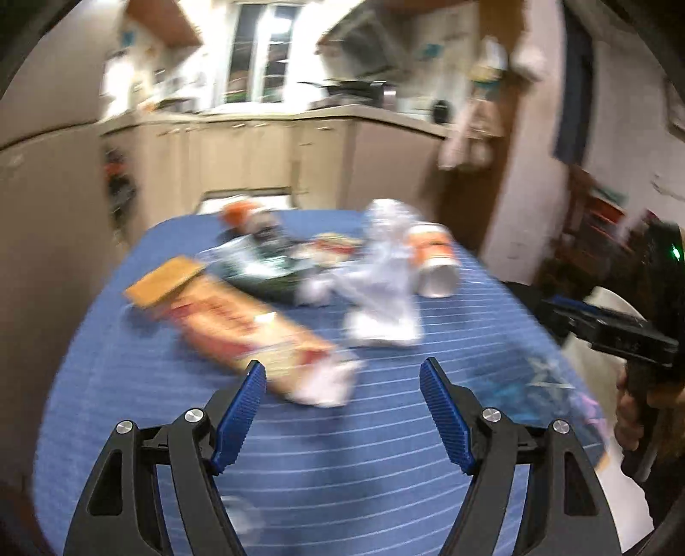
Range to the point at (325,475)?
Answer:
Depth: 13.7 cm.
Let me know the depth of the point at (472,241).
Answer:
Around 105.0 cm.
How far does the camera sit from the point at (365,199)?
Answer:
Maybe 105.3 cm.
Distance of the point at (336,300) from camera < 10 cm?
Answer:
No.
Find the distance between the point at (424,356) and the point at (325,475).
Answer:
Best guess: 14.2 cm.
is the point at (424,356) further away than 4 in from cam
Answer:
Yes.
